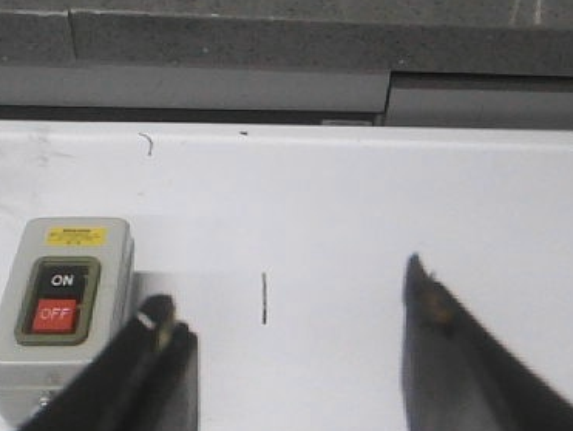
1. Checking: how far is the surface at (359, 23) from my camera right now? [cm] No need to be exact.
50cm
